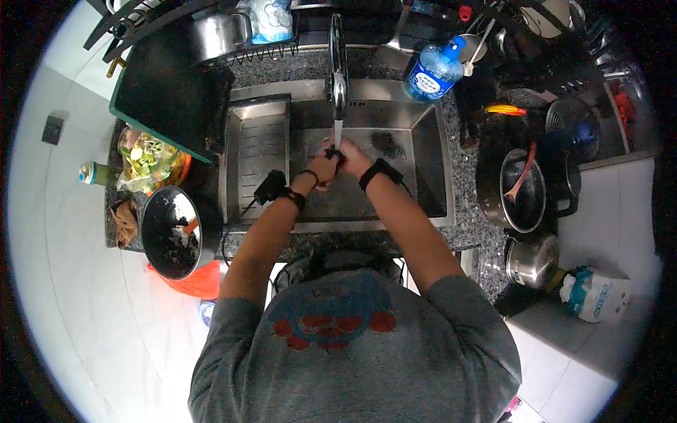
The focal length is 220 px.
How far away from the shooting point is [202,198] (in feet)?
1.686

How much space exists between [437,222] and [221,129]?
685 millimetres

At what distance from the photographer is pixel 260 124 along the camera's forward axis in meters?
0.601

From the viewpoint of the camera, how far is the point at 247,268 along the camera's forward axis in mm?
271

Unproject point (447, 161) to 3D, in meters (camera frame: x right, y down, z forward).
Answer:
(0.321, -0.134, 0.567)

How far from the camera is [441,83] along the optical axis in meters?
0.445

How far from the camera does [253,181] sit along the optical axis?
0.597 metres

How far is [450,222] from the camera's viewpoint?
563mm

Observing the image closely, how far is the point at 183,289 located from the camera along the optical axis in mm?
768

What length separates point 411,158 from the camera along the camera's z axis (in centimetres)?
73.3

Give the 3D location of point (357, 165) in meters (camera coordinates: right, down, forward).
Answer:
(0.045, -0.094, 0.477)

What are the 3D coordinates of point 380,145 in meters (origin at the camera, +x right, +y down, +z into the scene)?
(0.154, -0.222, 0.744)

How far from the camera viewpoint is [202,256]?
492 millimetres
